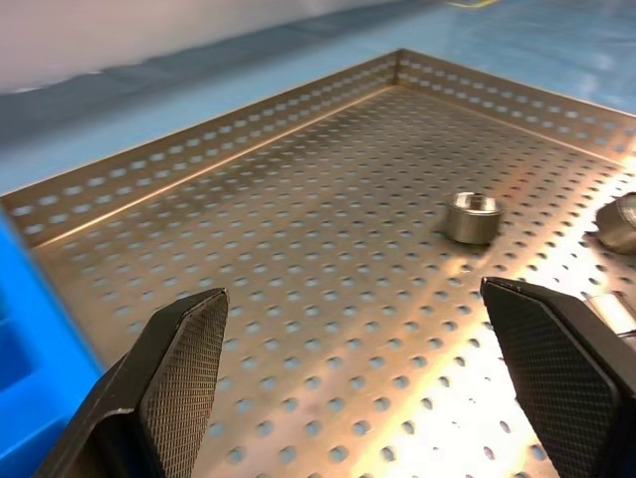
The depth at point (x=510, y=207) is 28.7 centimetres.
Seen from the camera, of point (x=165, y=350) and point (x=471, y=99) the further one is point (x=471, y=99).
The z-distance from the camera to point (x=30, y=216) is 24.9 centimetres.
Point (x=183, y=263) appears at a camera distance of 24.1 centimetres.
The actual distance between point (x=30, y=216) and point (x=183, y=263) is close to 10.7 centimetres.
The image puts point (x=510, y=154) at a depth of 34.2 centimetres.
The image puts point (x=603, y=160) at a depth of 33.7 centimetres.
